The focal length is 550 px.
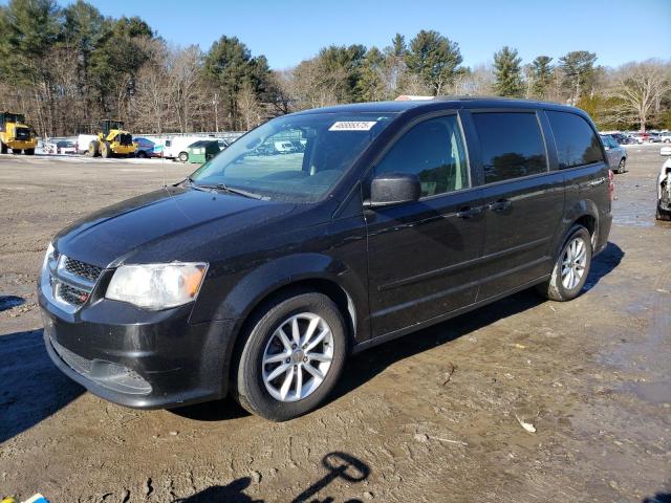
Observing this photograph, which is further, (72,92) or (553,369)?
(72,92)

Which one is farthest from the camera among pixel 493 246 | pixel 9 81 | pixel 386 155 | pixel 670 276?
pixel 9 81

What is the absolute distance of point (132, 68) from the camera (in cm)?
6950

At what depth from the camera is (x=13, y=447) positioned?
9.69 ft

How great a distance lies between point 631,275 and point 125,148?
38476mm

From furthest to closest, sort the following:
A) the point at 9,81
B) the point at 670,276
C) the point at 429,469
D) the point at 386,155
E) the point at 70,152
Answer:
the point at 9,81 > the point at 70,152 > the point at 670,276 > the point at 386,155 > the point at 429,469

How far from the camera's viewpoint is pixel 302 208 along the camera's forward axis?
325cm

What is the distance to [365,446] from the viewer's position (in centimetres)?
300

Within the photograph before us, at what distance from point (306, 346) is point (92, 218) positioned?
164 centimetres

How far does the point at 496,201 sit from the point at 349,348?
170 cm

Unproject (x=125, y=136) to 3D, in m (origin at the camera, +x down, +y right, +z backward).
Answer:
(-8.28, -15.16, -39.38)

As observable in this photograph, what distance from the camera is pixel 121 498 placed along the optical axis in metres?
2.57

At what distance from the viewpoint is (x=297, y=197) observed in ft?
11.2

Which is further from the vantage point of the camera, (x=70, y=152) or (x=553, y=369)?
(x=70, y=152)

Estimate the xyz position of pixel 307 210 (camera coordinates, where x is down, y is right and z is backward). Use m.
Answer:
(-0.25, -0.16, -3.23)

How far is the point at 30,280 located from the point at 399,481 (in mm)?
5016

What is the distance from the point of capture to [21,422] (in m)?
3.19

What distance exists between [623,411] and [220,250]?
105 inches

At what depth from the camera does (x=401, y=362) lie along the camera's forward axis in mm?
4109

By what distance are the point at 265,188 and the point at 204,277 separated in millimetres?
1040

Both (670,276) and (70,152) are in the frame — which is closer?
(670,276)

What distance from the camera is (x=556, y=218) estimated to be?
496 centimetres

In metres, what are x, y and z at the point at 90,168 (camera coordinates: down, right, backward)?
(-4.07, -11.94, -26.64)
